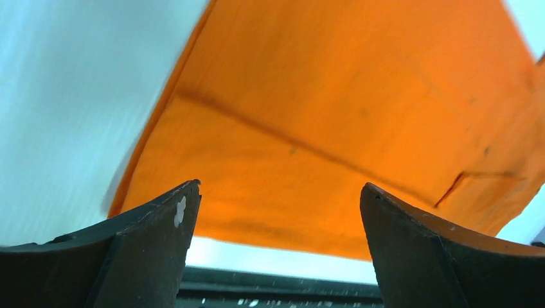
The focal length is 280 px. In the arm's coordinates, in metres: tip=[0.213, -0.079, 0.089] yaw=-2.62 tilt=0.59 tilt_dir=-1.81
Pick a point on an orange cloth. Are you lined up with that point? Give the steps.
Orange cloth: at (330, 95)
Spot straight below the gripper: (233, 136)
Gap right in the picture ≈ 0.086 m
Gap up in the picture ≈ 0.025 m
Picture right, in the arm's axes = (cos(yaw), sin(yaw)) = (cos(-2.62), sin(-2.62)) = (-0.867, -0.498)
Picture up, in the arm's axes = (-sin(yaw), cos(yaw)) = (0.498, -0.867)
Move = gap right × picture right + gap up × picture up = 0.086 × (-0.867, -0.498) + 0.025 × (0.498, -0.867) = (-0.062, -0.065) m
Goal = tip + move = (0.213, -0.079) + (-0.062, -0.065) = (0.151, -0.144) m
Length of the move = √((-0.062)² + (-0.065)²) = 0.090 m
Lined up (within 0.02 m)? 0.090 ≥ 0.02, so no
